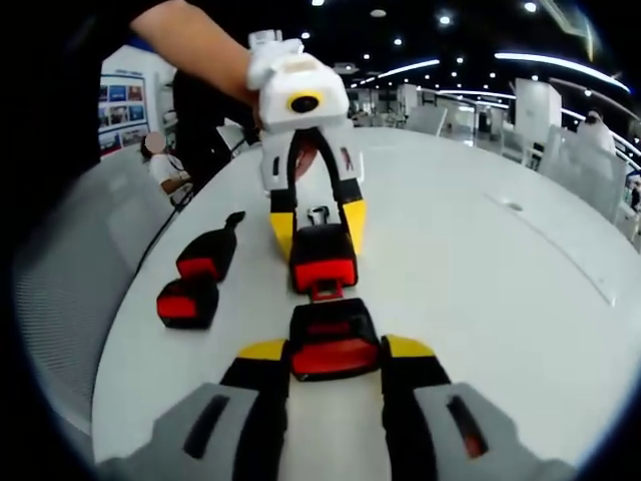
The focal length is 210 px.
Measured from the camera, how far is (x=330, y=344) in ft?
0.334

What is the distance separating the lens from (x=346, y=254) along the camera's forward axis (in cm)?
15.7

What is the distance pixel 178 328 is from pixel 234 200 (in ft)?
0.908

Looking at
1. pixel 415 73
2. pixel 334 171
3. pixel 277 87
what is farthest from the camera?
pixel 415 73

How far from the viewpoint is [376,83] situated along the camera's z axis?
480.5 centimetres

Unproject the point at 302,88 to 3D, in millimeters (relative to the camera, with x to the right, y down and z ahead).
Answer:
(-17, -111, 120)

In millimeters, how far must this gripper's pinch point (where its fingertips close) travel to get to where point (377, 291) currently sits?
59

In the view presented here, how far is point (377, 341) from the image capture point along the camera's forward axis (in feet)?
0.344

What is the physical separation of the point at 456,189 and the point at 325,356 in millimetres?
371

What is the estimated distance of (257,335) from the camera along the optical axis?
139mm

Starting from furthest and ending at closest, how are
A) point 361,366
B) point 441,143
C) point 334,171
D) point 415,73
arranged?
1. point 415,73
2. point 441,143
3. point 334,171
4. point 361,366

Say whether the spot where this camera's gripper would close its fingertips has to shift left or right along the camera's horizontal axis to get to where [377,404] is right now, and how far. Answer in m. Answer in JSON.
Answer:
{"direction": "right", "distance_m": 0.024}

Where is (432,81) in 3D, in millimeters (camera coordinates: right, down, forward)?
(3033, -4752, 4195)

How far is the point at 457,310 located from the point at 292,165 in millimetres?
187

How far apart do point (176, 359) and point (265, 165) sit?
183 millimetres

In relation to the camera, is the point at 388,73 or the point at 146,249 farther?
the point at 388,73

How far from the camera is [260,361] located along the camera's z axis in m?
0.080

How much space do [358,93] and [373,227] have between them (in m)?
6.707

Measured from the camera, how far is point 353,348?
0.329 ft

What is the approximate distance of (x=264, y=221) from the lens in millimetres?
279

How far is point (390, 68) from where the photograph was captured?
14.334 ft

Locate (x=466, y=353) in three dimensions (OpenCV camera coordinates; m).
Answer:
(0.094, 0.073, 0.107)

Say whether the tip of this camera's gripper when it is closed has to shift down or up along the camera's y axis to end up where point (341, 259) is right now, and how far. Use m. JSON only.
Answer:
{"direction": "up", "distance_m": 0.052}

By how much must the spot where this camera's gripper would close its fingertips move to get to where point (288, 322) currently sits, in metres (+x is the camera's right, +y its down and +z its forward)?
(-0.032, -0.005, 0.022)

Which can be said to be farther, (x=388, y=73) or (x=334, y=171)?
(x=388, y=73)

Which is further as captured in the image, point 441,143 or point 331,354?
point 441,143

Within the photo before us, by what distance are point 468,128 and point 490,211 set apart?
6208 mm
